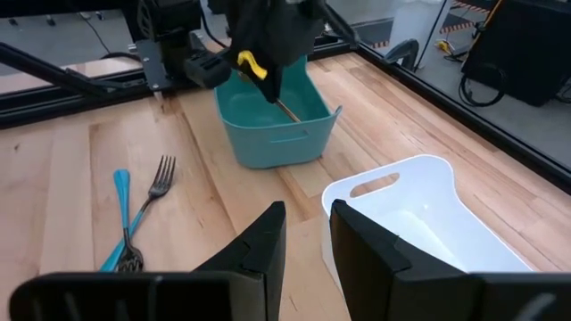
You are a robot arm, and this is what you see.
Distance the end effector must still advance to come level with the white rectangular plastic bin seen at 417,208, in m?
0.186 metres.
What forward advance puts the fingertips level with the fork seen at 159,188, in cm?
21.8 centimetres.
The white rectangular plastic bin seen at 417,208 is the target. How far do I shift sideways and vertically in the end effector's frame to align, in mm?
138 millimetres to the right, 105 millimetres down.
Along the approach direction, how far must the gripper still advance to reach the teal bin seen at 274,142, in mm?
223 millimetres.
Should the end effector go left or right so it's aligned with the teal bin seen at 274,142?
Left.
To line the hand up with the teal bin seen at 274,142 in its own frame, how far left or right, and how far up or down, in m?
0.021 metres to the left, 0.041 metres down.
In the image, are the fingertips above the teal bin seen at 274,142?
No.
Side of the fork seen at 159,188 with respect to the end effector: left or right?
Left.
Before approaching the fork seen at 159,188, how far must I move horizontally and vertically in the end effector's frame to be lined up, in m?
0.159 metres to the left, 0.097 metres down.
